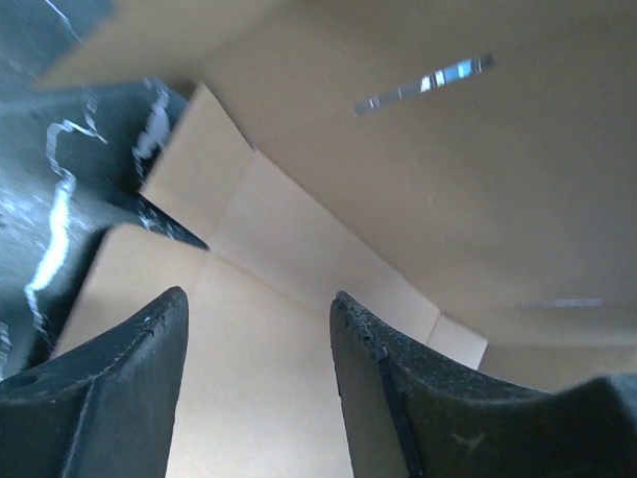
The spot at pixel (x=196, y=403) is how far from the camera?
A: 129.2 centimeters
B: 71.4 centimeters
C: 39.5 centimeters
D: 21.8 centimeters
D

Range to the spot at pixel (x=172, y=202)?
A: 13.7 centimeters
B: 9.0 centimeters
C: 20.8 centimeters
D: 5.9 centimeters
C

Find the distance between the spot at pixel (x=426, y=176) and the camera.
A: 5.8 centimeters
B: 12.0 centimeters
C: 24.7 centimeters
C

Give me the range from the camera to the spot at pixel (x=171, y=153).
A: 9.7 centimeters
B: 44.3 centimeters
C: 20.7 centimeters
C

